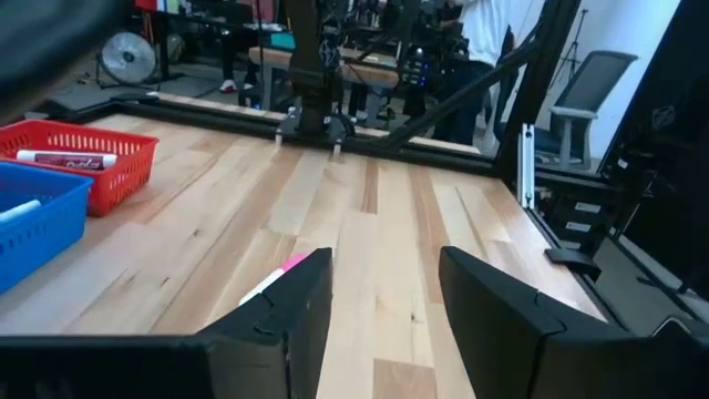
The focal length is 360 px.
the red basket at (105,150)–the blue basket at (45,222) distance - 17.8cm
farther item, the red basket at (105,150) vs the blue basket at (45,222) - The red basket
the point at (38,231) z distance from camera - 27.6cm
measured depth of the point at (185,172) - 48.8cm
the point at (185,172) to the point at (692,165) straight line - 82.0cm
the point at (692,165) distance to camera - 60.9cm
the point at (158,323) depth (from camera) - 26.4cm
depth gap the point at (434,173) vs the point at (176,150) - 8.6cm
